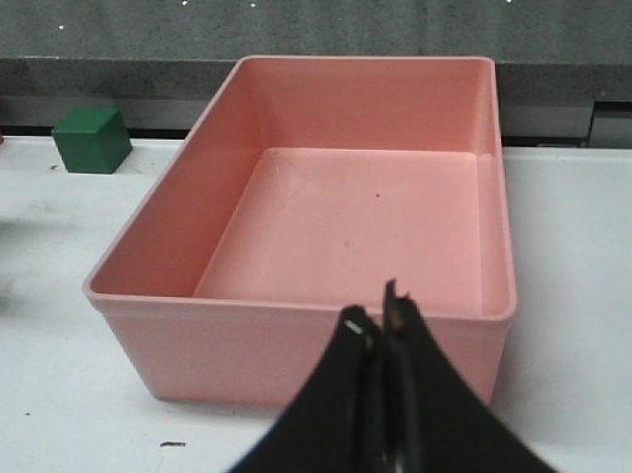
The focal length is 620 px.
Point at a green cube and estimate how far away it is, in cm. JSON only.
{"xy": [91, 139], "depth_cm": 60.9}
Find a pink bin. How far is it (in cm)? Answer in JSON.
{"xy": [329, 178], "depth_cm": 60.2}
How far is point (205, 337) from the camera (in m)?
0.362
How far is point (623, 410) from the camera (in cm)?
39.4
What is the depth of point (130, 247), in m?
0.397
